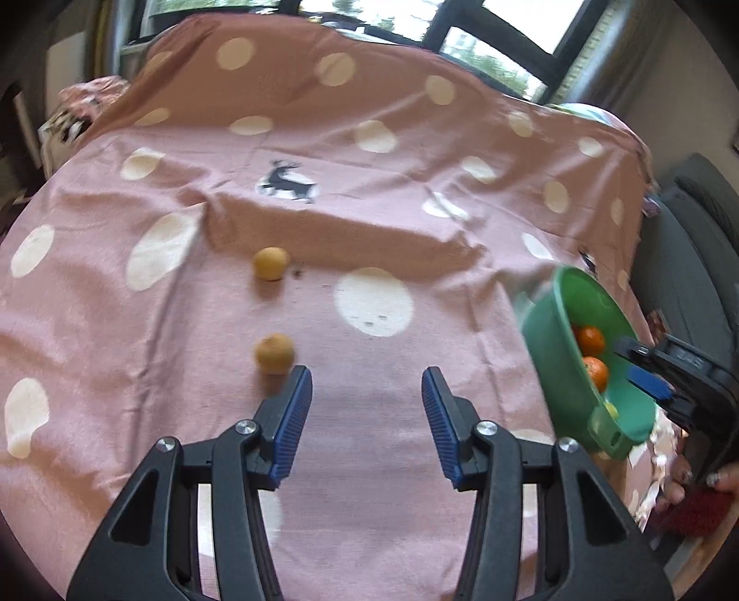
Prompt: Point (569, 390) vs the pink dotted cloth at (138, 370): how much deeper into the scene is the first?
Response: 57 mm.

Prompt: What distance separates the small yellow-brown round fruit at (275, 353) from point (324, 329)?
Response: 53 mm.

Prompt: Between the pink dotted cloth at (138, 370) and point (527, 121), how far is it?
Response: 728 mm.

